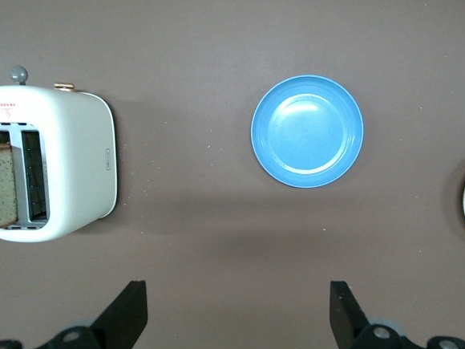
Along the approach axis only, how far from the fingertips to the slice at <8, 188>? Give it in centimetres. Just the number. 25.9
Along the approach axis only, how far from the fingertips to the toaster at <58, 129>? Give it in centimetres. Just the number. 26.6
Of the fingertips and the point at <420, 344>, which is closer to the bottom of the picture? the point at <420, 344>
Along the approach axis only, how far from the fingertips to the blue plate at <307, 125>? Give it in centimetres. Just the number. 40.7
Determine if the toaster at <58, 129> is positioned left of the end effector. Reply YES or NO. YES
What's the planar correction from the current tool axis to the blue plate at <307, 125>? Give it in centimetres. right: 9.7; up: 10.6
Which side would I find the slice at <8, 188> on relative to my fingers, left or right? left
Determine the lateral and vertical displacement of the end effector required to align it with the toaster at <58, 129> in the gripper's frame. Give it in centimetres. left: 26.5; up: 9.4
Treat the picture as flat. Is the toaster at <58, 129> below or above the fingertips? above
